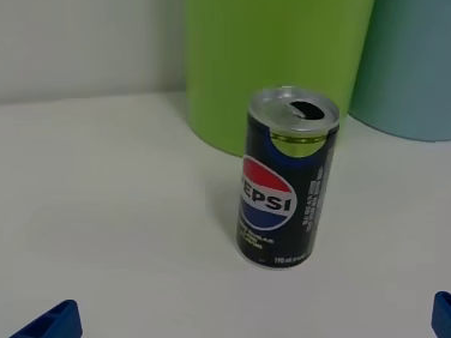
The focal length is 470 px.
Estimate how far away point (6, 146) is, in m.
0.391
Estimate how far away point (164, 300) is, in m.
0.270
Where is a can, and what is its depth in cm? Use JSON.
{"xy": [289, 149], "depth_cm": 24.9}
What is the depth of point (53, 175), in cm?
36.4
